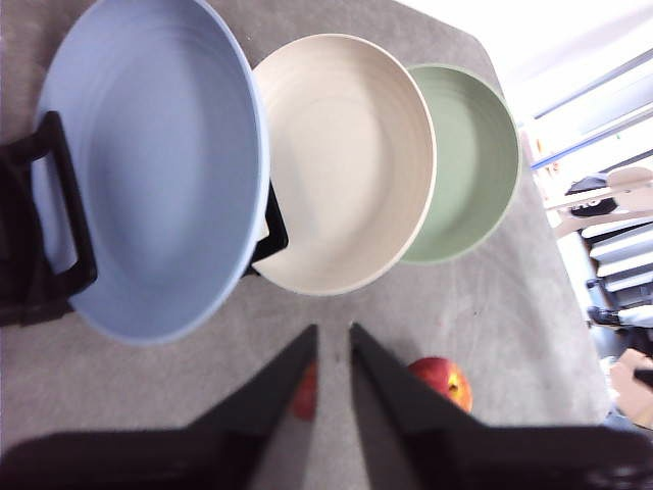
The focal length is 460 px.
left or right the blue plate located at (154, 174): left
the plate rack located at (41, 235) sideways correction: left: 0.19 meters
camera depth of the plate rack located at (41, 235): 0.30 meters
